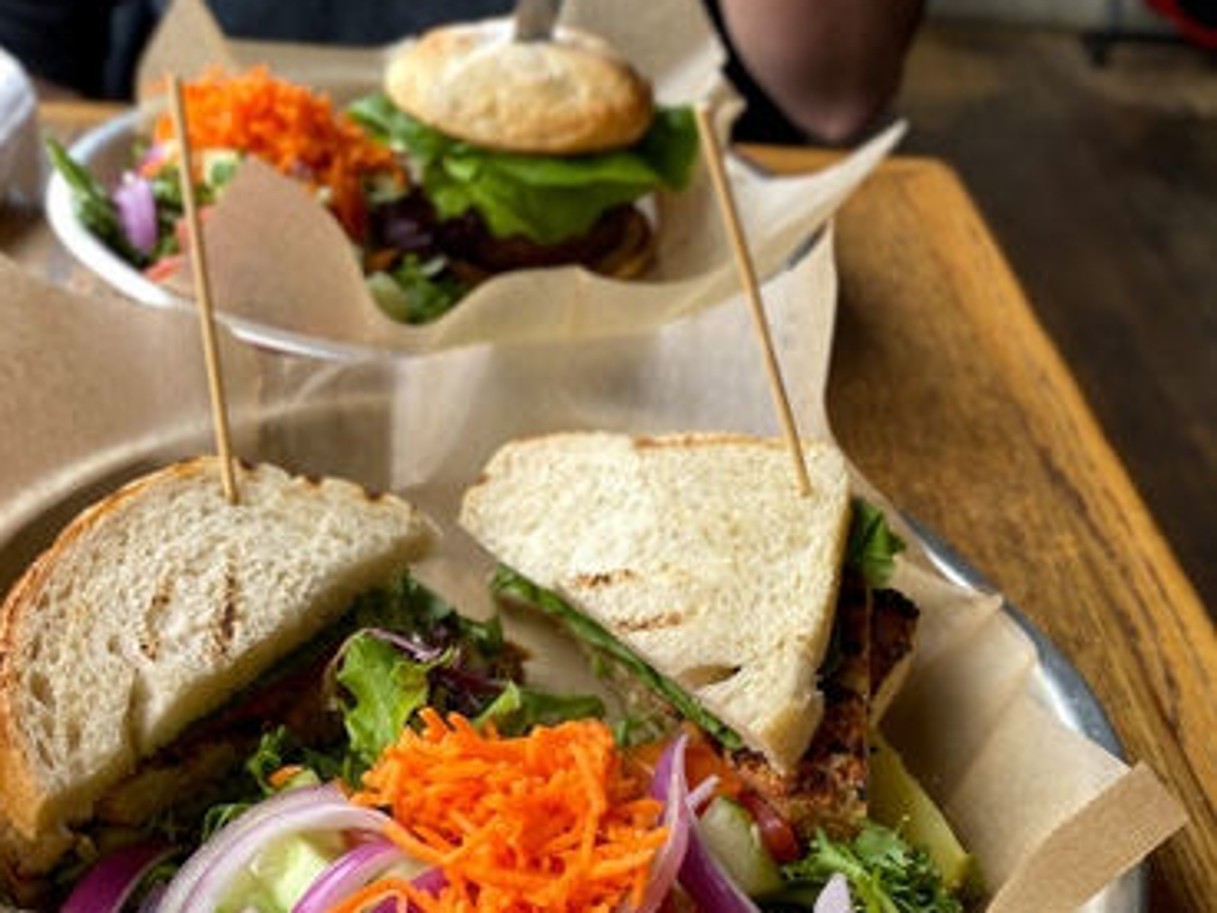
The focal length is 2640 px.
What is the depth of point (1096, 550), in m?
0.662
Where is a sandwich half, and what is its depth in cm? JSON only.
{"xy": [163, 646], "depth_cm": 55.9}
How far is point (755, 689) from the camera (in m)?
0.551
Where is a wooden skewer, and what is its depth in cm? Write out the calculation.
Pixel: (203, 292)
Opposite edges: (173, 74), (233, 504)
Apparent size = √((233 − 173)² + (504 − 74)²) = 434 px
True size ≈ 9.6 cm
Depth = focal length × true size ÷ apparent size = 2640 × 9.6 ÷ 434 = 58.4 cm
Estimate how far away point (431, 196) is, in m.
0.791
